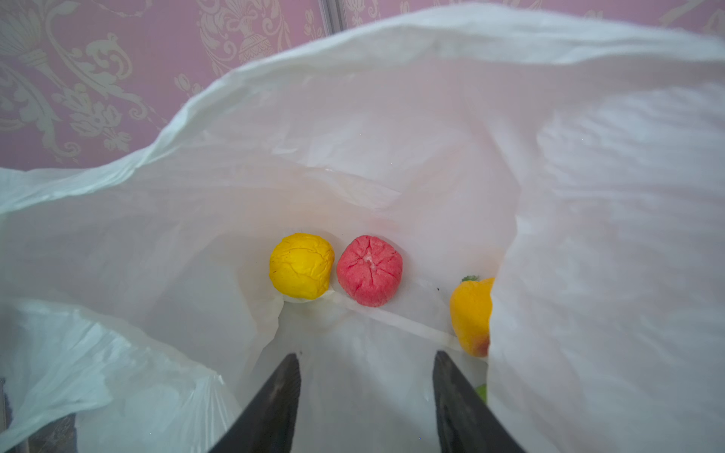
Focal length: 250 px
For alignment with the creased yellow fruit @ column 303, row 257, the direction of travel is left.
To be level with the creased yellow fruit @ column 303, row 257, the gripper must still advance 17.0 cm.
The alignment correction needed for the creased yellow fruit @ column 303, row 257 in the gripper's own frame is 6.4 cm to the left and 7.1 cm down.
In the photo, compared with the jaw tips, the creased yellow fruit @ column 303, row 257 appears higher.
